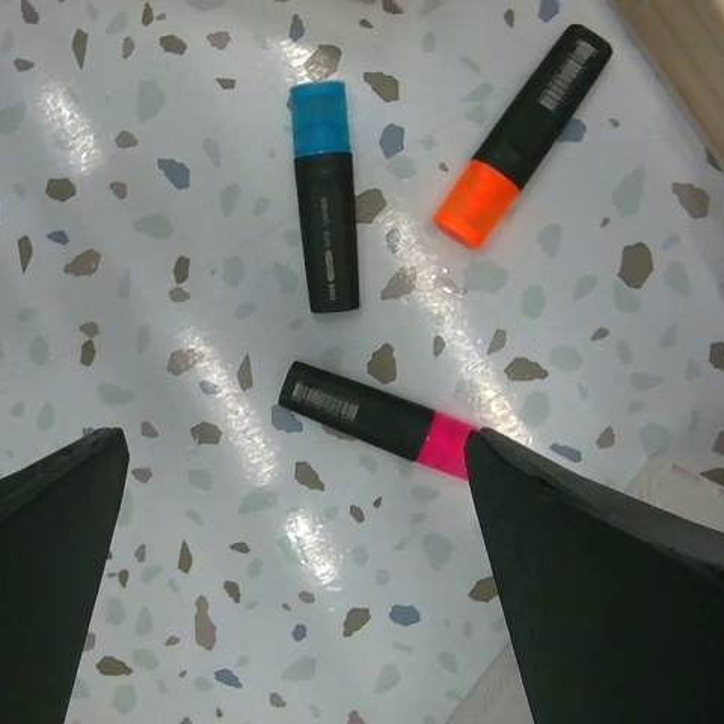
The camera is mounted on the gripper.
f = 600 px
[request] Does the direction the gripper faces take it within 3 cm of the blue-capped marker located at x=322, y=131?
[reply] yes
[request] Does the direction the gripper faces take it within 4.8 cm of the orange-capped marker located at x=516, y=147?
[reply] no
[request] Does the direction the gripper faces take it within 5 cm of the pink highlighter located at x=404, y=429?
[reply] no
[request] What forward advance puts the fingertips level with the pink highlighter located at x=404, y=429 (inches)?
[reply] 3.1
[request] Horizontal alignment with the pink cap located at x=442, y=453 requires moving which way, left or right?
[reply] right
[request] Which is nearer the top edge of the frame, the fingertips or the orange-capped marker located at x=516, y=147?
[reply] the orange-capped marker located at x=516, y=147
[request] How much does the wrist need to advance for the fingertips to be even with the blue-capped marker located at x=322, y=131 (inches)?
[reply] 6.9
